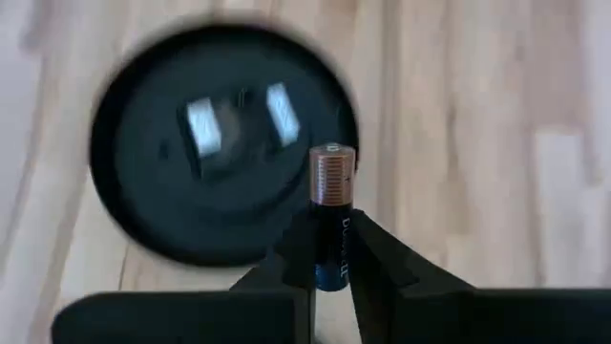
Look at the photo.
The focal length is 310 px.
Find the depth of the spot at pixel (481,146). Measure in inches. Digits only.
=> 11.2
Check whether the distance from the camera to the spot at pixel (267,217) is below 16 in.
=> yes
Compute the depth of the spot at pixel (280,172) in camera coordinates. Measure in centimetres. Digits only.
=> 23.5
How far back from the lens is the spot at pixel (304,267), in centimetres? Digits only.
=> 6.6
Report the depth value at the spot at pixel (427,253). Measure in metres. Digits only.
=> 0.260
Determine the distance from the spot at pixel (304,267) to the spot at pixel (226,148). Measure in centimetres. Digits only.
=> 18.0
